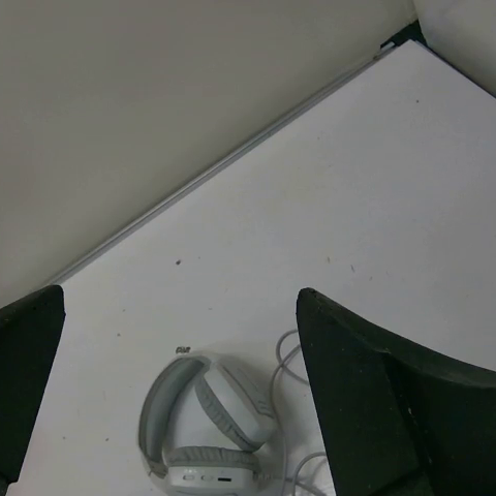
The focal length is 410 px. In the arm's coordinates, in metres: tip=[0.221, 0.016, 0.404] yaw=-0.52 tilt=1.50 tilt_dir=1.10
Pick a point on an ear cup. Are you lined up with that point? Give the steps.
Ear cup: pixel (209, 402)
Where the gripper would land, going straight down: (421, 443)
Offset right in the image ≈ -0.192 m
Offset up in the image ≈ 0.050 m
Image right, in the arm's axes = (cos(yaw), sin(yaw)) = (cos(-0.52), sin(-0.52)) = (0.868, -0.497)
Image up, in the arm's axes = (-sin(yaw), cos(yaw)) = (0.497, 0.868)
Move = offset right × image right + offset up × image up = -0.192 × (0.868, -0.497) + 0.050 × (0.497, 0.868) = (-0.142, 0.139) m
Goal = tip + move = (0.221, 0.016) + (-0.142, 0.139) = (0.079, 0.155) m
Distance to move = √((-0.142)² + 0.139²) = 0.199 m
Lined up (within 0.02 m)? 0.199 ≥ 0.02, so no
